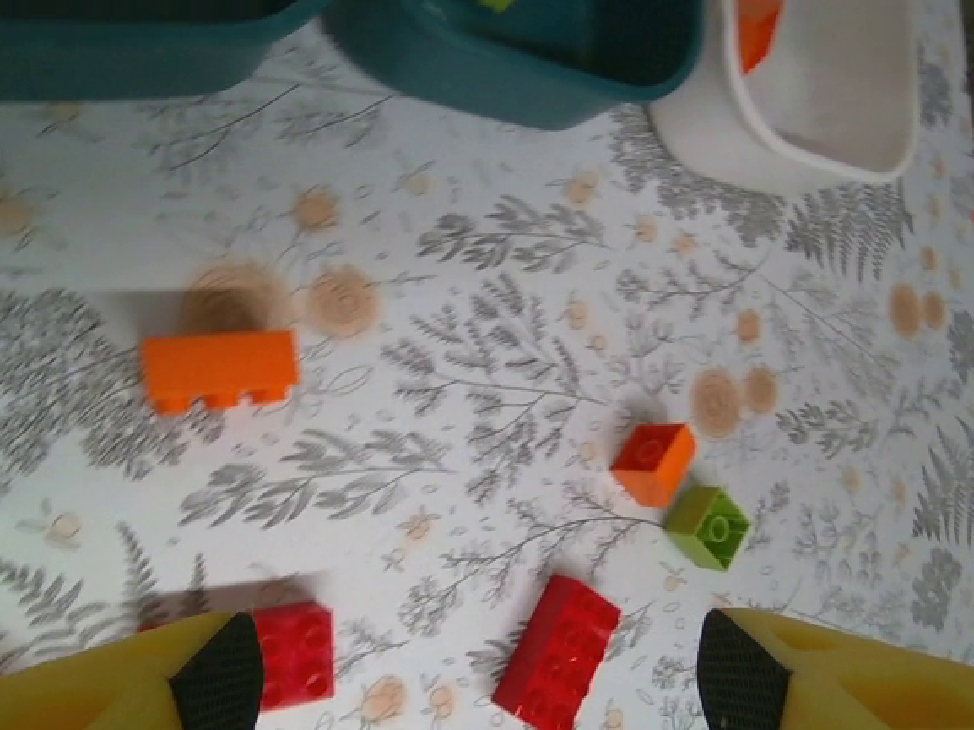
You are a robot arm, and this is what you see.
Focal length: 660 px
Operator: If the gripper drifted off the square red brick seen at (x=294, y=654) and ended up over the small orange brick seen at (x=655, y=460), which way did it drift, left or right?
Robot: Right.
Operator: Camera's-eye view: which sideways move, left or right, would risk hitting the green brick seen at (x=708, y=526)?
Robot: Right.
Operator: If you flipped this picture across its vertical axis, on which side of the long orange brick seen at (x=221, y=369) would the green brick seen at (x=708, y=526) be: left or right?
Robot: Left.
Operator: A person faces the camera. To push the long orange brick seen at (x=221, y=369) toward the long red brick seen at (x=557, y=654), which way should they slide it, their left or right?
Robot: Left.
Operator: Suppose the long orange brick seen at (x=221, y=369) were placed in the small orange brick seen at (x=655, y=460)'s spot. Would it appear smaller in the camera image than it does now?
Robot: Yes.
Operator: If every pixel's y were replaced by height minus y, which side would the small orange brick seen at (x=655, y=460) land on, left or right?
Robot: Right.
